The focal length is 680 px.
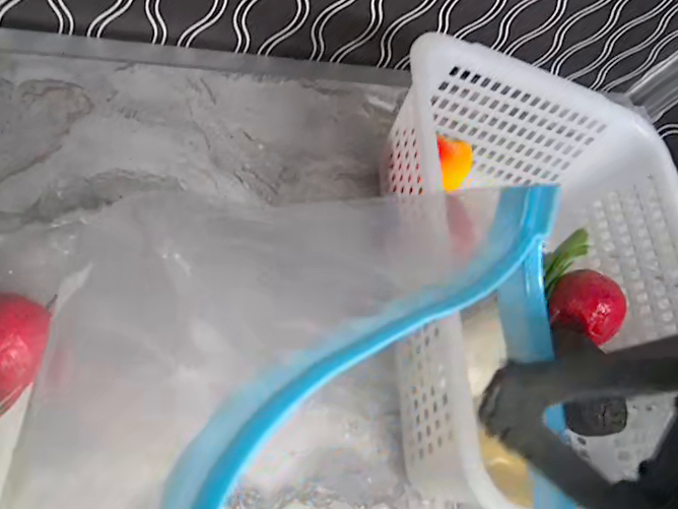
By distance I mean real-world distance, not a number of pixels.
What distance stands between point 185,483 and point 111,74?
0.460 m

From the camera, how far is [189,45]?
1.953 ft

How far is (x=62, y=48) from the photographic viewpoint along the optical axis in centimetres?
50.5

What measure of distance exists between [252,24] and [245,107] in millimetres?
86

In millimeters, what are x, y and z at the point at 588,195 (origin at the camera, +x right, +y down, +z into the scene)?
(215, -50, 686)

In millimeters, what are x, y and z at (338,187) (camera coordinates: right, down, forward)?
(-7, -53, 587)

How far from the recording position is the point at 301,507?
44.2 cm

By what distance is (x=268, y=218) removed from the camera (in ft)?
1.714

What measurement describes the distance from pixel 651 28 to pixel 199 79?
1.815 feet

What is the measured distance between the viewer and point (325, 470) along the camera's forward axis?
0.464 meters

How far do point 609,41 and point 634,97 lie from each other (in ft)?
0.469

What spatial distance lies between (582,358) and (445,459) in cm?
27.0

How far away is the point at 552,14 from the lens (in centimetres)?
76.5

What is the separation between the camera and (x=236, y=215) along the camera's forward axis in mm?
509

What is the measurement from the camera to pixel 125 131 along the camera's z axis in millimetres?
491

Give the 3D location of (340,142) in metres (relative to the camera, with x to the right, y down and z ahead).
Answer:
(-0.006, -0.092, 0.613)

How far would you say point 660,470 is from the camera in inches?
8.16
